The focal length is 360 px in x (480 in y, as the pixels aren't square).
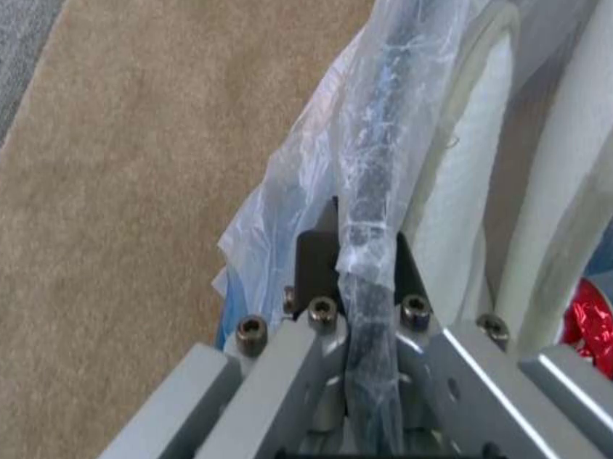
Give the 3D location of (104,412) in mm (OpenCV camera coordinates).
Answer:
(-204, 139, 363)

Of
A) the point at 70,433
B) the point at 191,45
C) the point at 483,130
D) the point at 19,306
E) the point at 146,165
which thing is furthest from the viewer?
the point at 191,45

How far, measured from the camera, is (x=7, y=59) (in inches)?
19.94

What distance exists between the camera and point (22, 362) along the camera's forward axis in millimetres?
372

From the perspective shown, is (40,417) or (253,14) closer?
(40,417)

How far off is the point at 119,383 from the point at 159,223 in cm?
14.2

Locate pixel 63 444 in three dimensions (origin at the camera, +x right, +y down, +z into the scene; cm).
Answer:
(-23.7, 15.7, 35.0)

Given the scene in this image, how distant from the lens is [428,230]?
0.140 m

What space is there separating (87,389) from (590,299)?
0.430 metres

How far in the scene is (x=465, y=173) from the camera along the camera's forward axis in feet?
0.454

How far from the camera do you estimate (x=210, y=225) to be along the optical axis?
0.442 meters

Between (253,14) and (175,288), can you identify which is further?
(253,14)

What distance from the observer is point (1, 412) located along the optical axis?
35.5 centimetres

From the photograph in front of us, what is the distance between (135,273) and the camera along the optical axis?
41.3cm

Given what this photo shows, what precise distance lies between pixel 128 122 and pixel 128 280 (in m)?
0.174

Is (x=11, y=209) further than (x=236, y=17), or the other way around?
(x=236, y=17)

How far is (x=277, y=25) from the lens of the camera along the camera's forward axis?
570 millimetres

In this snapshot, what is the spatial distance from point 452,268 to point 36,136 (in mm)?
530

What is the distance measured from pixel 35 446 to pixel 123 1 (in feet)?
1.566

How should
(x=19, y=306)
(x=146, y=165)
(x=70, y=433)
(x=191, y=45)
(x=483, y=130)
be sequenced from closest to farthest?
1. (x=483, y=130)
2. (x=70, y=433)
3. (x=19, y=306)
4. (x=146, y=165)
5. (x=191, y=45)

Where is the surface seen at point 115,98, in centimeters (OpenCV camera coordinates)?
(-26.5, -13.6, 49.5)

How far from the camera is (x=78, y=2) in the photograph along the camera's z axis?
1.812 ft
